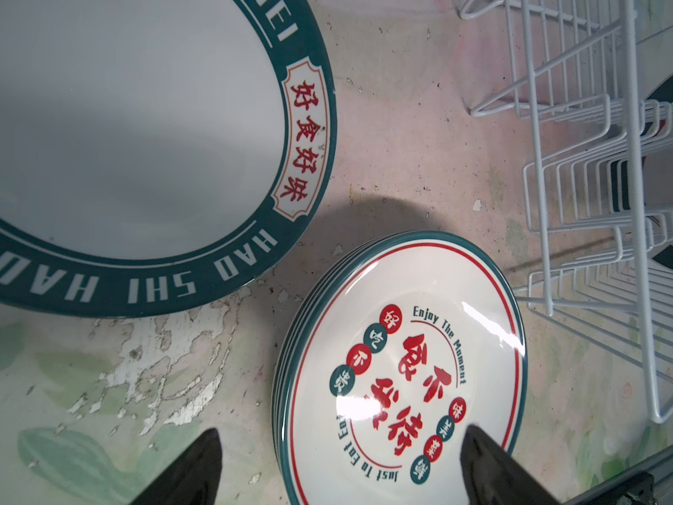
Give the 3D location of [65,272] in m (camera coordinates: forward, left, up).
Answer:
(0.109, 0.104, -0.007)

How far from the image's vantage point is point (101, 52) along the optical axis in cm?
13.0

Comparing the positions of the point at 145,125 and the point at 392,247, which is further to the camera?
the point at 392,247

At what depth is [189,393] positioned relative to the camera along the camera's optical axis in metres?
0.156

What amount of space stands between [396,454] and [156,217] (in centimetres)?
19.8

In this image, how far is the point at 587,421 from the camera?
0.338 meters

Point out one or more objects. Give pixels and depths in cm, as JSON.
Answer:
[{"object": "larger green-rimmed plate", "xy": [121, 131], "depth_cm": 13.2}]

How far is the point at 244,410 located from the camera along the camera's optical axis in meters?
0.168

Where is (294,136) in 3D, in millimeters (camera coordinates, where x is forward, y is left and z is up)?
(154, 22, 56)

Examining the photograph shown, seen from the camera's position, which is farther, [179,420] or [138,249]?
[179,420]

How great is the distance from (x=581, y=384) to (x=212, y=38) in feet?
1.563

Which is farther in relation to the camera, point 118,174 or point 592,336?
point 592,336

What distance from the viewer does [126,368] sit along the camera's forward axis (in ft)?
0.475

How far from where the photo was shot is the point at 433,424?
7.84 inches

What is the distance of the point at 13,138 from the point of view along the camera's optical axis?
4.52 inches

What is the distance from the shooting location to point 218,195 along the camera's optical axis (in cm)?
14.2

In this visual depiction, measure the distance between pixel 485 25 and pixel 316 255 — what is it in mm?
253

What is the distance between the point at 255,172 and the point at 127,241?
0.064 metres
